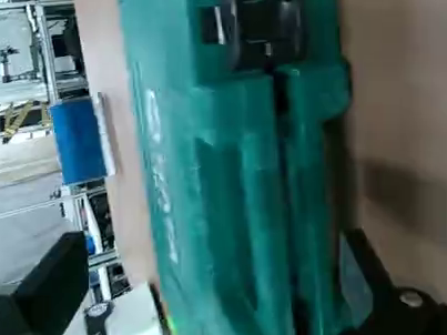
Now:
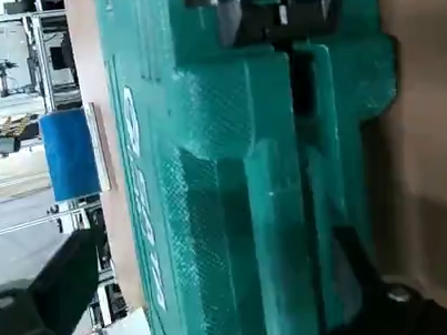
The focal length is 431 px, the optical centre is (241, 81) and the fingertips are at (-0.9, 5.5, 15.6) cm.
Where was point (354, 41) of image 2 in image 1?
[319, 65]
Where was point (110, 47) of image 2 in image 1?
[133, 55]
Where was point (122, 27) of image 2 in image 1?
[148, 43]
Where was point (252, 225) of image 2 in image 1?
[245, 190]
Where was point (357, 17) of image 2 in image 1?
[322, 47]
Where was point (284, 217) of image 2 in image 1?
[267, 185]
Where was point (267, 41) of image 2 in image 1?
[257, 67]
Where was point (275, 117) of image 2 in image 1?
[262, 117]
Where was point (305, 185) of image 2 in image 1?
[282, 164]
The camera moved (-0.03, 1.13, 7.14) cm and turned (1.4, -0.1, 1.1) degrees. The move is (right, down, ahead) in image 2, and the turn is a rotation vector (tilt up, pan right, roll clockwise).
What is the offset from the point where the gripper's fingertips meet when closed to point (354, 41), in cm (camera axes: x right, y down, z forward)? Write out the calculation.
Same point in image 1: (319, 65)
Lens distortion: small
With the camera's turn undone = (319, 65) rotated by (-1.4, 0.1, -1.1) degrees = (320, 74)
Parallax in x = 320 - 354 = -34 px
Pixels from centre = 320 - 241 = 79 px
Depth = (focal length * move right - pixels from centre * move ahead) / parallax = (431 * (-0.03) - 79 * 7.14) / (-34) = (-12.93 - 564.06) / (-34) = -576.99 / (-34) = 17.0 cm
Right of the camera = (x - centre x) * depth / focal length = (354 - 241) * 17.0 / 431 = 4.5 cm
Down from the camera = (y - centre y) * depth / focal length = (41 - 81) * 17.0 / 431 = -1.6 cm
From the fingertips = (right, down, depth) - fingertips = (4.5, -1.6, 17.0) - (-0.9, 5.5, 15.6) = (5.4, -7.1, 1.4) cm
Between the fingers? no
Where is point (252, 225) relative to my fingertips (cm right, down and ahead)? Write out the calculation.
Same point in image 1: (245, 190)
Lens distortion: small
With the camera's turn undone = (245, 190) rotated by (-1.4, 0.1, -1.1) degrees = (248, 201)
Parallax in y = 201 - 225 = -24 px
Pixels from centre = 201 - 81 = 120 px
Depth = (focal length * move down - pixels from centre * move ahead) / parallax = (431 * 1.13 - 120 * 7.14) / (-24) = (487.03 - 856.8) / (-24) = -369.77 / (-24) = 15.4 cm
Right of the camera = (x - centre x) * depth / focal length = (252 - 241) * 15.4 / 431 = 0.4 cm
Down from the camera = (y - centre y) * depth / focal length = (225 - 81) * 15.4 / 431 = 5.1 cm
From the fingertips = (right, down, depth) - fingertips = (0.4, 5.1, 15.4) - (-0.9, 5.5, 15.6) = (1.3, -0.4, -0.2) cm
Between the fingers? yes
